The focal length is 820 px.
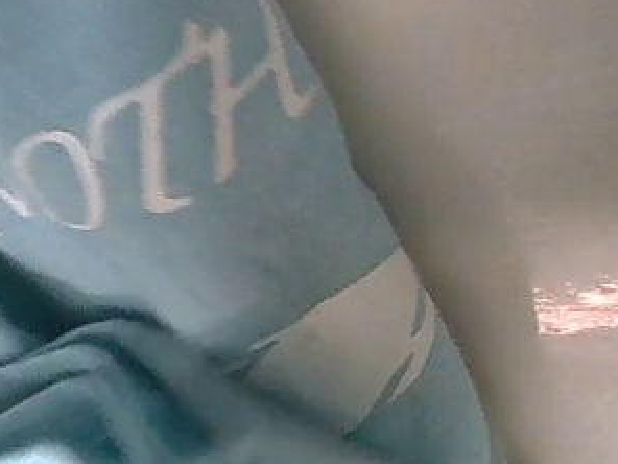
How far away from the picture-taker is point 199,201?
0.09 metres

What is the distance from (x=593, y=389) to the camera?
113 millimetres

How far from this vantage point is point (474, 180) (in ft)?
0.33

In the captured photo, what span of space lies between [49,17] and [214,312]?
4.0 centimetres

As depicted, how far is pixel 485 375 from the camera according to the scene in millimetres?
119

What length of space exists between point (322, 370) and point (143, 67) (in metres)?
0.04

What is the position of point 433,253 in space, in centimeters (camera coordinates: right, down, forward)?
(1.6, 0.3, 11.0)

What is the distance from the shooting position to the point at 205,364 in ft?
0.37

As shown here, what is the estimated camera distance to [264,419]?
4.36 inches

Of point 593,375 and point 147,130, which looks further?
point 593,375

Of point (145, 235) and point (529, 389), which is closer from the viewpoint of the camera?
point (145, 235)

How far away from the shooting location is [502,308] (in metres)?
0.11

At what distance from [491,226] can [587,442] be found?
38 mm

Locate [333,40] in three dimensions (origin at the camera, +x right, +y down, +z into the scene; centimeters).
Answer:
(0.3, -2.2, 9.8)

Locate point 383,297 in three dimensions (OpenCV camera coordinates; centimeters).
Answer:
(0.9, 0.8, 10.4)

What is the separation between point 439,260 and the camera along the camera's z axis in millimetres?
111

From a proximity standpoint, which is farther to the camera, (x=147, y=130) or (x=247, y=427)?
(x=247, y=427)

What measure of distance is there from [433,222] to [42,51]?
52 mm

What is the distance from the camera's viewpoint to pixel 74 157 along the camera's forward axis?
0.09 meters

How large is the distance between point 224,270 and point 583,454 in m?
0.06
